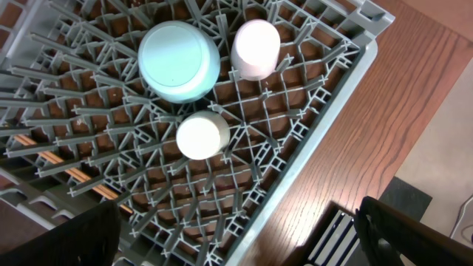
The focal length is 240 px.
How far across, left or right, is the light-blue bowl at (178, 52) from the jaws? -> left by 76 mm
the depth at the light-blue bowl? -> 318 mm
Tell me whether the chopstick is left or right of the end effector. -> left
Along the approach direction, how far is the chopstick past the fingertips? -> 270 mm
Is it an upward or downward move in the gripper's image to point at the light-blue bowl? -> up
